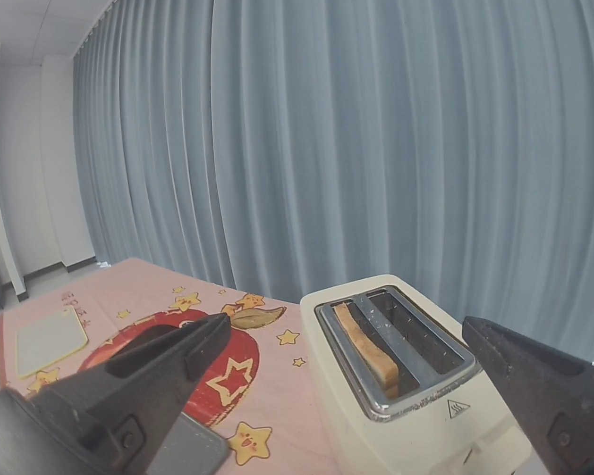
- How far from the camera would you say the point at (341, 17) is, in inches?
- roughly 27.3 inches
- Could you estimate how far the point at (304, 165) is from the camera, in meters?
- roughly 0.981 meters
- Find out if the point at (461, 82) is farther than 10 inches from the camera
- yes
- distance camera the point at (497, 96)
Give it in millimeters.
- roughly 529 millimeters
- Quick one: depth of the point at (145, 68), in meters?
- roughly 1.390 meters
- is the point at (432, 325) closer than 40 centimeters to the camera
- yes
